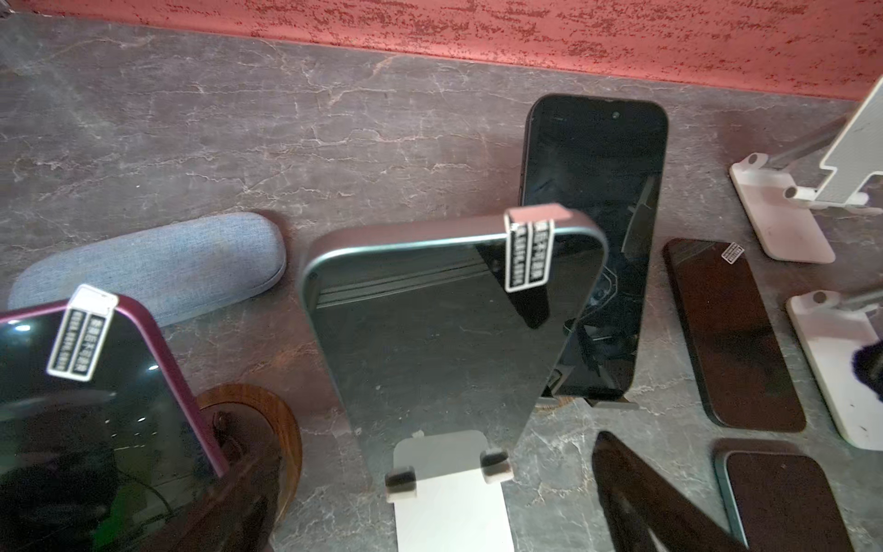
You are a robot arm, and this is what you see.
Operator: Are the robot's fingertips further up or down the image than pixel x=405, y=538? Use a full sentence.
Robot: The robot's fingertips are further up in the image.
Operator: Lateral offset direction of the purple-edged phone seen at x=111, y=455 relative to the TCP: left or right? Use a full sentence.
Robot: Compared with the jaws, the purple-edged phone seen at x=111, y=455 is off to the left.
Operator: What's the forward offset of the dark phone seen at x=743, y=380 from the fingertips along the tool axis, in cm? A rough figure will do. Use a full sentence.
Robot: Along where the gripper points, the separation between its tips and the dark phone seen at x=743, y=380 is 11 cm.
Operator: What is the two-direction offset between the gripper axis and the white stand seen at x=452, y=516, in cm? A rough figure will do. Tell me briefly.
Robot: Go 1 cm right and 12 cm down.
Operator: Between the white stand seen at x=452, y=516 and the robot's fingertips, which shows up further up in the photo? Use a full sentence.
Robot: The robot's fingertips are further up in the photo.
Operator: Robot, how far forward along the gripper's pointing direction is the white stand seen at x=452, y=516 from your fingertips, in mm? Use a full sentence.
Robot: Only counting the approach direction, the white stand seen at x=452, y=516 is forward of the fingertip plane by 44 mm.
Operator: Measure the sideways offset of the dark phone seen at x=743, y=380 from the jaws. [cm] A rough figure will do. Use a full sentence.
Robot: To line the gripper up with the dark phone seen at x=743, y=380, it needs to move 23 cm right.
